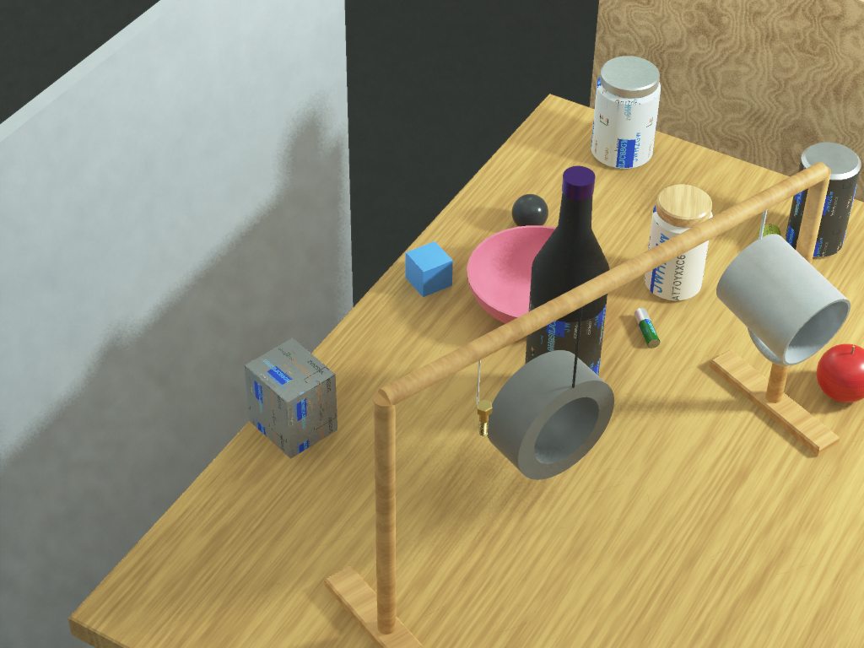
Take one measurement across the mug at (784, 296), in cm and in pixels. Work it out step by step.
Physical size ~ 8.4 cm
Edge pixels: (748, 333), (813, 268)
Size in pixels = sqrt((813 - 748)**2 + (333 - 268)**2) = 92 px
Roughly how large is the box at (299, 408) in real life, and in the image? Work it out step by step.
Physical size ~ 10.5 cm
Edge pixels: (266, 354), (319, 441)
Size in pixels = sqrt((319 - 266)**2 + (441 - 354)**2) = 102 px
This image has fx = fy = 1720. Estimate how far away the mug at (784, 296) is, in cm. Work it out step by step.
Depth = focal length * physical size / size in pixels = 1720 * 8.4 / 92 = 157.0 cm
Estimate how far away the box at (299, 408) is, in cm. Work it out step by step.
Depth = focal length * physical size / size in pixels = 1720 * 10.5 / 102 = 177.1 cm
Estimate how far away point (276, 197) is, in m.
2.335
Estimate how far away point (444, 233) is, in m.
1.998
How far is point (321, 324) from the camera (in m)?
2.610
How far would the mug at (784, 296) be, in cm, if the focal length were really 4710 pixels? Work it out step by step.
Depth = focal length * physical size / size in pixels = 4710 * 8.4 / 92 = 430.0 cm
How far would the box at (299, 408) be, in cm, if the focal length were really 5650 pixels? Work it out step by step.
Depth = focal length * physical size / size in pixels = 5650 * 10.5 / 102 = 581.6 cm
